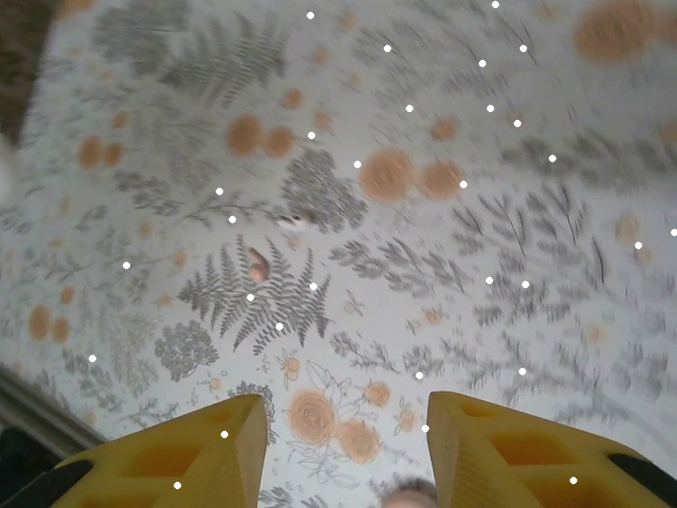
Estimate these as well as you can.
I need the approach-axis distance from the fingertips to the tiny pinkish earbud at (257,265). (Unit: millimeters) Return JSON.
{"result_mm": 250}

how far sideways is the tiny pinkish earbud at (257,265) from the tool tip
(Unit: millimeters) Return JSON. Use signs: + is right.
{"right_mm": -72}

